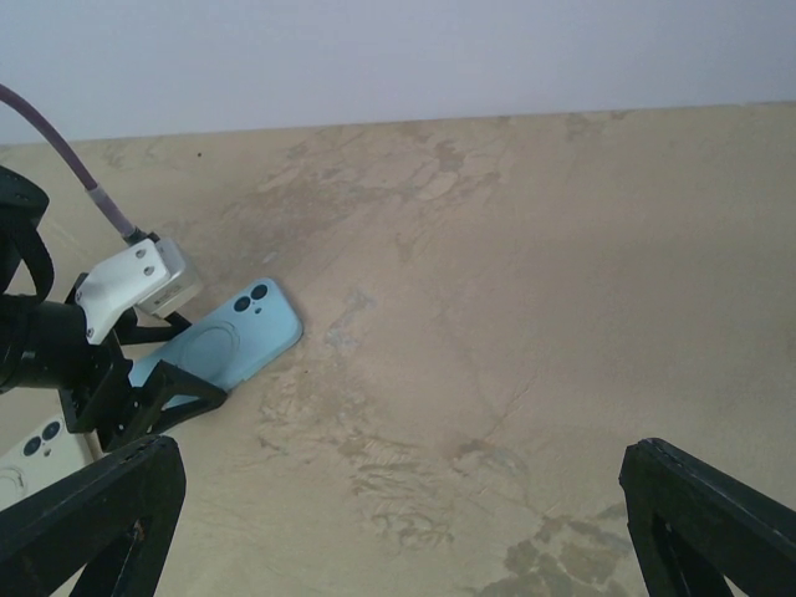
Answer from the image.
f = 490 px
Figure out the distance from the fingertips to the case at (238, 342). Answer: 13.1 in
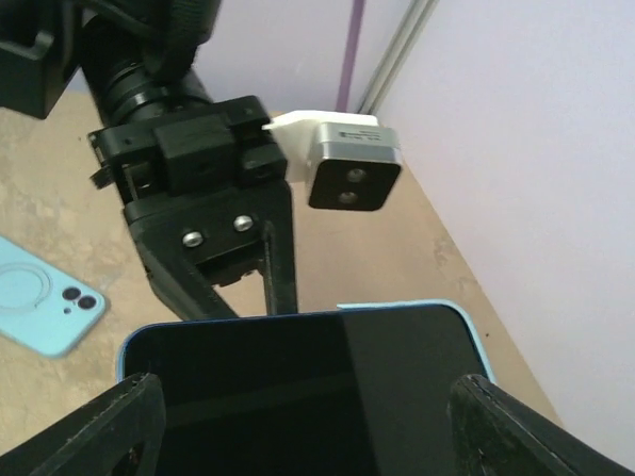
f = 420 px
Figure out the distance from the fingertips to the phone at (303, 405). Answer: 1.9 in
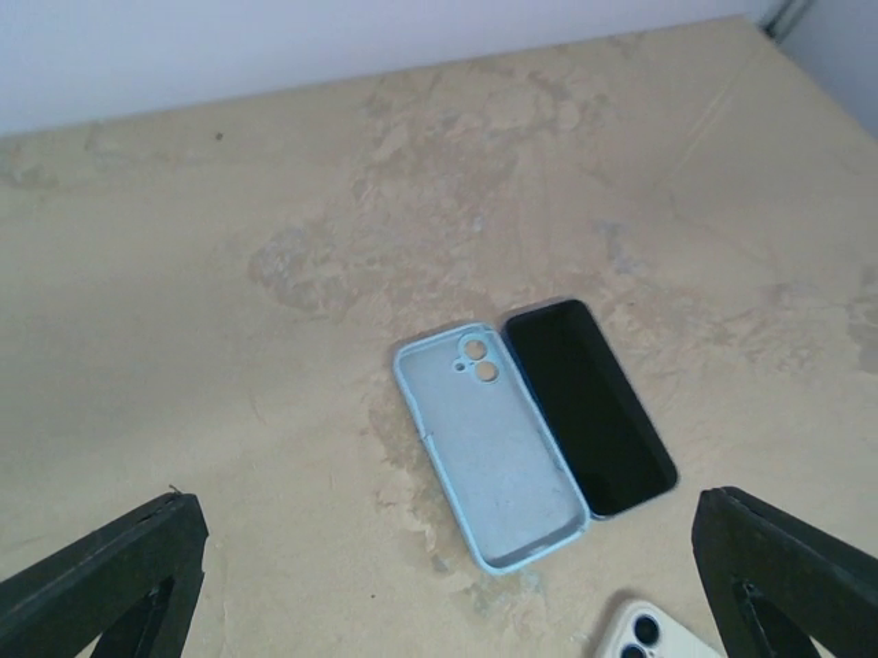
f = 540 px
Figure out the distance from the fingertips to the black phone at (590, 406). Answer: 11.5 in
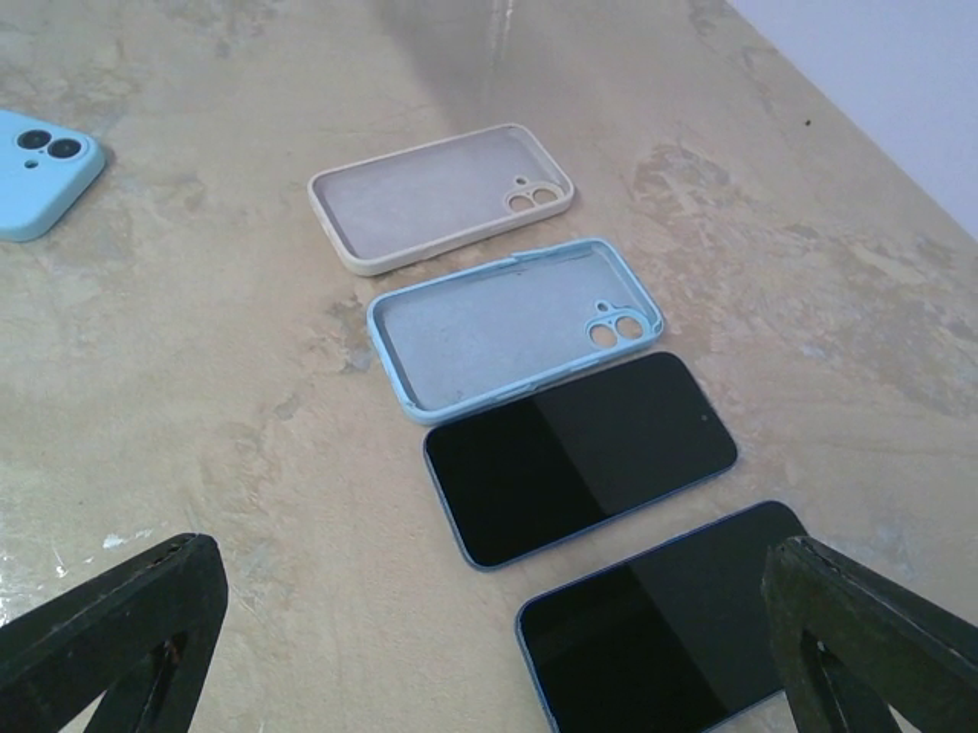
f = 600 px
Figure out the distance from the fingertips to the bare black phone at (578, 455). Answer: 7.6 in
